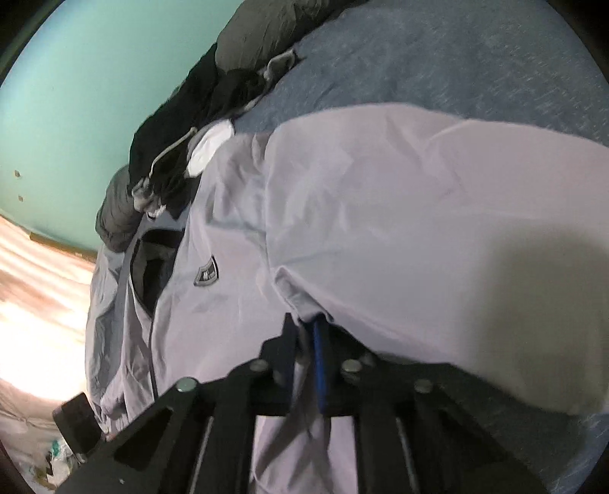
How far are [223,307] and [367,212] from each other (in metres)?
0.133

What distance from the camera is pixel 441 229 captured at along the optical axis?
0.103 m

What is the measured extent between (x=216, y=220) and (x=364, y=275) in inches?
6.68

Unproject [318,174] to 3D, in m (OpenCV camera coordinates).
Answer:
(0.010, -0.063, 0.168)

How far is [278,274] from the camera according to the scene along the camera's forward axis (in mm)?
147

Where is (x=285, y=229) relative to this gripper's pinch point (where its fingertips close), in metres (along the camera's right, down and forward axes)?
(-0.015, -0.058, 0.038)

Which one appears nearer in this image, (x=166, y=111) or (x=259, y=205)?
(x=259, y=205)

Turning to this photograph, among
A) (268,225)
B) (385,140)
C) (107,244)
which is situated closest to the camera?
(385,140)

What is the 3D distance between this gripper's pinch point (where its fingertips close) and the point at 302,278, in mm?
26

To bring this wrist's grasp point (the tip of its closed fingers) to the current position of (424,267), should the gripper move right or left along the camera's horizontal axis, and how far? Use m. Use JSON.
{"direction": "right", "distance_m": 0.055}

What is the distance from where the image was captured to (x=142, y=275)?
0.313 metres

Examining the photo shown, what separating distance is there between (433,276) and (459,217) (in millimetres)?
34

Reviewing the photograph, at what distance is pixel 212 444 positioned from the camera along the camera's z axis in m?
0.043

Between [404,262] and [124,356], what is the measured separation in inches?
15.91

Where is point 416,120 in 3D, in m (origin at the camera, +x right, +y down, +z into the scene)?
(0.077, -0.096, 0.130)

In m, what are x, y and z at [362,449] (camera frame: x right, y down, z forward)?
(0.014, 0.046, 0.043)

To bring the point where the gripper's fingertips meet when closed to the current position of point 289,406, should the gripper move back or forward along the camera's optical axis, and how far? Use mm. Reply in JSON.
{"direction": "back", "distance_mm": 64}

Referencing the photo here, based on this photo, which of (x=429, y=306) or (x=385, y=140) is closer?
(x=429, y=306)

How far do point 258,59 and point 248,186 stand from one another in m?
0.512

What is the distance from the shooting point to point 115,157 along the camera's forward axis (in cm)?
82.5

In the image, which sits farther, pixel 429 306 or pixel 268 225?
pixel 268 225

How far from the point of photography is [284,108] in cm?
30.7

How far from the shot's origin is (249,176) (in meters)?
0.232

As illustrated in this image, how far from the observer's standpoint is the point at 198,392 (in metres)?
0.064

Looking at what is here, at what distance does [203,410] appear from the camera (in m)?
0.062

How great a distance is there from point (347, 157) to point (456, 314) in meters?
0.125

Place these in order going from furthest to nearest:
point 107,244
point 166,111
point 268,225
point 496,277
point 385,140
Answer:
point 107,244, point 166,111, point 268,225, point 385,140, point 496,277
